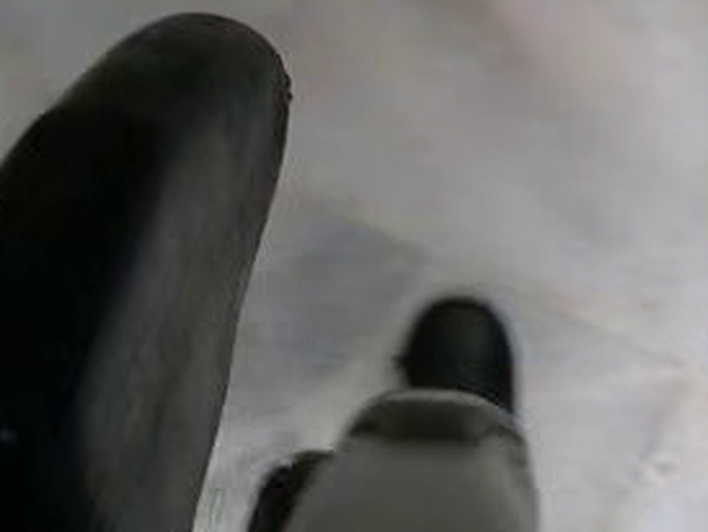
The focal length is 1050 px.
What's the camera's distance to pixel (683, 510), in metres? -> around 0.627 m
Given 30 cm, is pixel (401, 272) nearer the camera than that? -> no
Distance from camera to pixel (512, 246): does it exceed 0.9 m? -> no
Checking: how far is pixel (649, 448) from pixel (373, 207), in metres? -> around 0.223 m
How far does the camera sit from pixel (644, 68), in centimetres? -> around 59.8 cm
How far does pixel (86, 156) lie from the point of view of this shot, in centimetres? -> around 7.2 cm
